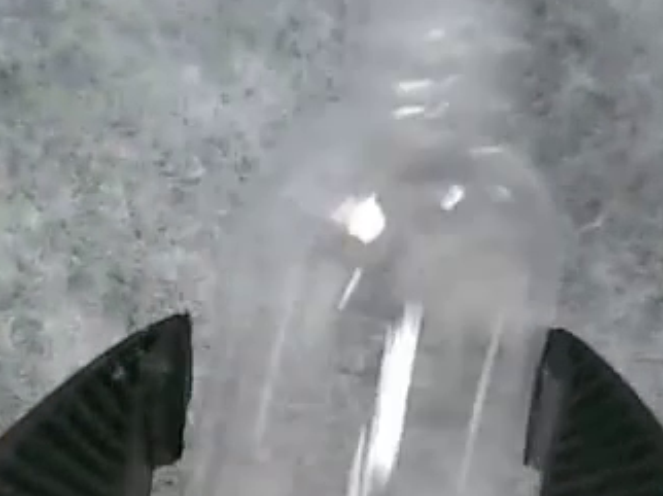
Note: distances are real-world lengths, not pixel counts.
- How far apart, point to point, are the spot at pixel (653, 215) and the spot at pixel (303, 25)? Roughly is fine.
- 0.07 metres.
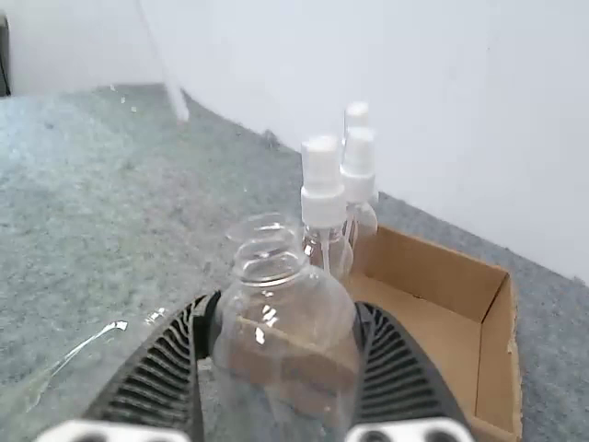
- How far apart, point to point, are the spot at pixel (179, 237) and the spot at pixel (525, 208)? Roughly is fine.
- 0.34 metres.
